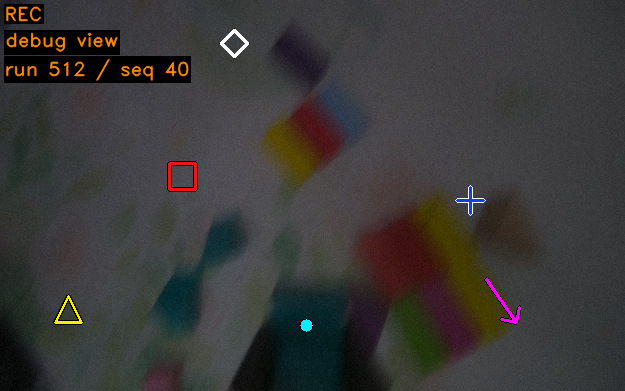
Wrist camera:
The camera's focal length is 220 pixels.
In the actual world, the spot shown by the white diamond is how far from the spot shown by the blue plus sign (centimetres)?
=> roughly 29.8 cm
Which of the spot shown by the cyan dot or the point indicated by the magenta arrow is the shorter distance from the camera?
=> the spot shown by the cyan dot
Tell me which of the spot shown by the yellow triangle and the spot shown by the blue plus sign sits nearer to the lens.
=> the spot shown by the blue plus sign
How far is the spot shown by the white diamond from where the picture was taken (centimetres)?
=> roughly 25.4 cm
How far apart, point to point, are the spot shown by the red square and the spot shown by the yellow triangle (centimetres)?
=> roughly 18.7 cm
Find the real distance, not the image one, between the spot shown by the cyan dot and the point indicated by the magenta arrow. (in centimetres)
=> roughly 22.8 cm
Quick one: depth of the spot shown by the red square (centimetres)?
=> roughly 24.3 cm
